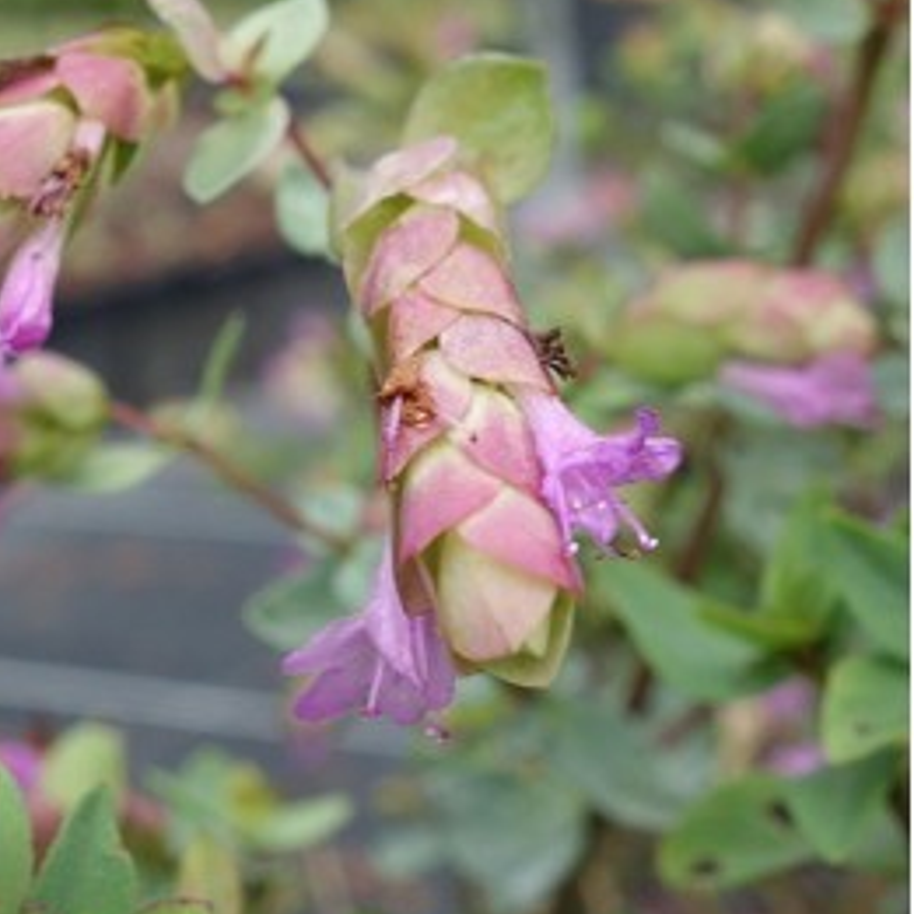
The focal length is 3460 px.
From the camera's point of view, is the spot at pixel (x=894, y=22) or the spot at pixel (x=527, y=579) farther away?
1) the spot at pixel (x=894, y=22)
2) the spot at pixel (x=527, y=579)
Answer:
1
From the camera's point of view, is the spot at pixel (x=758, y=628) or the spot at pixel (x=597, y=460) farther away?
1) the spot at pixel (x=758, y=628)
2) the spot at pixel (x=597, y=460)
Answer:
1
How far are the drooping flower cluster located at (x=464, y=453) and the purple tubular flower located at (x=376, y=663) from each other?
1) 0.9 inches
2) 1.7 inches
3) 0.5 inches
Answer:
1
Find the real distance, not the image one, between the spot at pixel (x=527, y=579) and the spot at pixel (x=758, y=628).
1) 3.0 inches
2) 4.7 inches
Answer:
2
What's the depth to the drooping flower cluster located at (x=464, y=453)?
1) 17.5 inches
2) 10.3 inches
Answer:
2
